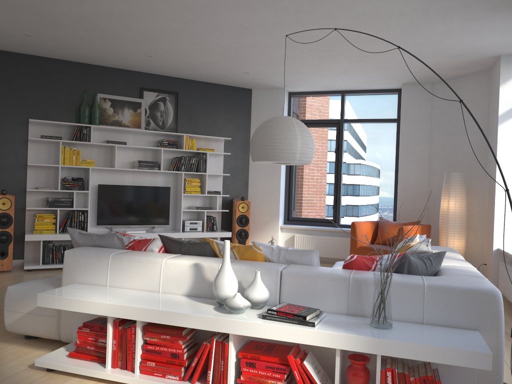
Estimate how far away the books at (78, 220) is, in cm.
644.8
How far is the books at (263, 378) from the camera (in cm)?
253.6
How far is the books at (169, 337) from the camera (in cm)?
271.9
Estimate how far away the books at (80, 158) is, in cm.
644.0
